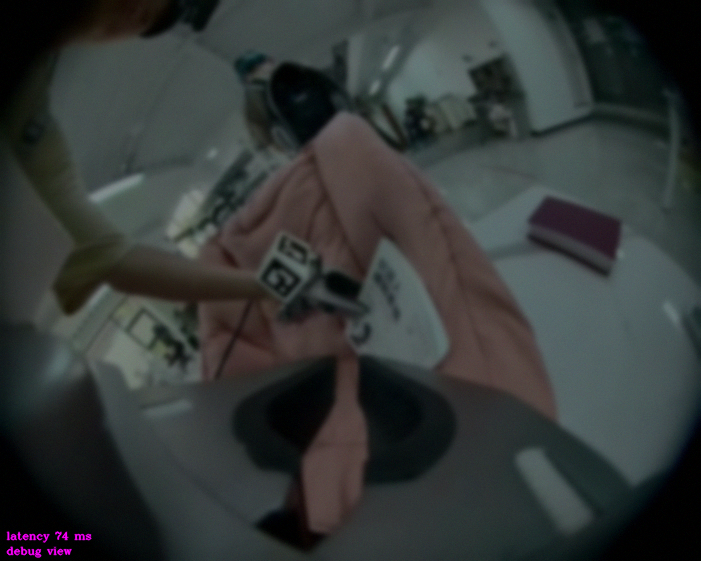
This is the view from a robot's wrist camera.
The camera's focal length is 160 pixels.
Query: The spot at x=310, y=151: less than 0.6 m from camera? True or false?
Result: true
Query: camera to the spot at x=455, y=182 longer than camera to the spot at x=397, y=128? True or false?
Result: false
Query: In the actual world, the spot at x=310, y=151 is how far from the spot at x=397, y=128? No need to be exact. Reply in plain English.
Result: Measured point to point, the spot at x=310, y=151 and the spot at x=397, y=128 are 4.3 m apart.
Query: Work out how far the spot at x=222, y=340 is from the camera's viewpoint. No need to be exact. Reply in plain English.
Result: The depth of the spot at x=222, y=340 is 0.4 m.
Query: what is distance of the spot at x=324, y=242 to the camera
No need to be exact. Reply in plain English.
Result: Measured from the camera, the spot at x=324, y=242 is 0.4 m away.
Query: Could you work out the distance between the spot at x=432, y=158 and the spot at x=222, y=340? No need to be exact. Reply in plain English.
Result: From the spot at x=432, y=158 to the spot at x=222, y=340 it is 3.2 m.
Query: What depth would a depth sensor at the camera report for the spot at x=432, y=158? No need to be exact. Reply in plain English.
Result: The spot at x=432, y=158 appears at a camera distance of 2.2 m.
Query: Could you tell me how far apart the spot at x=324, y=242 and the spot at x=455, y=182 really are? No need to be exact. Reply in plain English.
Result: The actual distance between the spot at x=324, y=242 and the spot at x=455, y=182 is close to 1.9 m.
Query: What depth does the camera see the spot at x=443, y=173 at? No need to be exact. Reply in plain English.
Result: The spot at x=443, y=173 is at a depth of 1.8 m.
